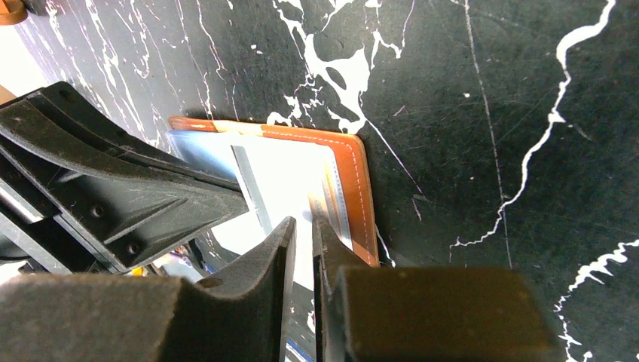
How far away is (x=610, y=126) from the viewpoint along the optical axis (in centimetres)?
6.8

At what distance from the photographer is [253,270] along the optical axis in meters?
0.083

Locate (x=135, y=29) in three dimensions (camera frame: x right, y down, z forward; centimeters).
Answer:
(-11.3, -9.5, 19.7)

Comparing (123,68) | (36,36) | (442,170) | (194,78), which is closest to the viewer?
(442,170)

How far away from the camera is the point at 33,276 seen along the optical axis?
0.112ft

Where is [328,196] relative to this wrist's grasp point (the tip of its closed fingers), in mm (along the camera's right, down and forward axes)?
(12, -12, -5)

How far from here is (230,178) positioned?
0.195 metres

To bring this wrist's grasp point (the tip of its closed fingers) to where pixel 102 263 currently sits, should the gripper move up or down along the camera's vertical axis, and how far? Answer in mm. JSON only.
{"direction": "down", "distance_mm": 28}

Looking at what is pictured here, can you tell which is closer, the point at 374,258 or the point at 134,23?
the point at 374,258

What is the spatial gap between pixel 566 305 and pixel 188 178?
175mm

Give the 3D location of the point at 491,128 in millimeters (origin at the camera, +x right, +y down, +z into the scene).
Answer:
(45, -15, 85)

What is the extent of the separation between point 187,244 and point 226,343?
0.409 metres

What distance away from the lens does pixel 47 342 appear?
2.9 centimetres

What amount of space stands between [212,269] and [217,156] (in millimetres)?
270

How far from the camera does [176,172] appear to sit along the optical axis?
0.597 feet

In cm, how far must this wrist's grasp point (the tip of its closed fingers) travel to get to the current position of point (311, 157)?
3.1

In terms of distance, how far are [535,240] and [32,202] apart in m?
0.206

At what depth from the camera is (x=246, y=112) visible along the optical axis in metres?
0.163

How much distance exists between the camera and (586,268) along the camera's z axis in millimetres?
88

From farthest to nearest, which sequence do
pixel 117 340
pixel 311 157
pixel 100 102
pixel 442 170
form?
1. pixel 100 102
2. pixel 311 157
3. pixel 442 170
4. pixel 117 340

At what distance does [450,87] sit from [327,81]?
0.145ft

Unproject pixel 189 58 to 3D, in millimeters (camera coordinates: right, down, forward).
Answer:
(-69, -67, 172)

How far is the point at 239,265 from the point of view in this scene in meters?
0.087

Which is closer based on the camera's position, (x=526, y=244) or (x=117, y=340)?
(x=117, y=340)

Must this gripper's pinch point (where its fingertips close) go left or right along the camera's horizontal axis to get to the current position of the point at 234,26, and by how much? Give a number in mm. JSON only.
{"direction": "left", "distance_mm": 27}

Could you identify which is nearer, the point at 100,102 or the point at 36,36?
the point at 100,102
